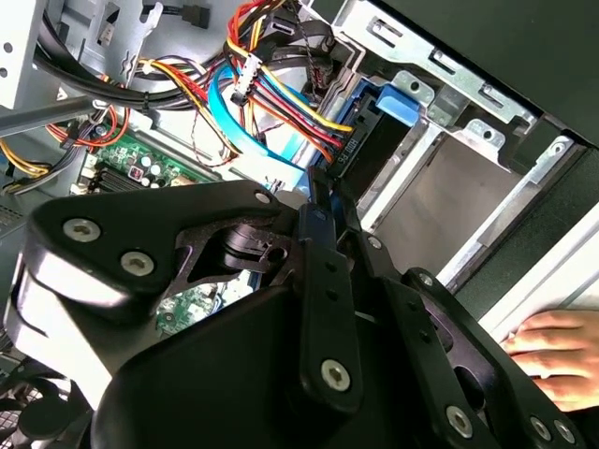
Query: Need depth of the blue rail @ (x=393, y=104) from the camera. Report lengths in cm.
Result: The camera is 14.1 cm from the blue rail @ (x=393, y=104).
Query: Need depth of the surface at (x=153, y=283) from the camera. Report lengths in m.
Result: About 0.068 m from the camera.
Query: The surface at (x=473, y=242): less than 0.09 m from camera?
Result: No.
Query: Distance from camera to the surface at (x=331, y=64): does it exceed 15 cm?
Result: Yes.
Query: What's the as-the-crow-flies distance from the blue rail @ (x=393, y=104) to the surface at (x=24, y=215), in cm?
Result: Close to 30.9 cm.
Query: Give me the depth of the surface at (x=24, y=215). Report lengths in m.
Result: It's 0.302 m away.
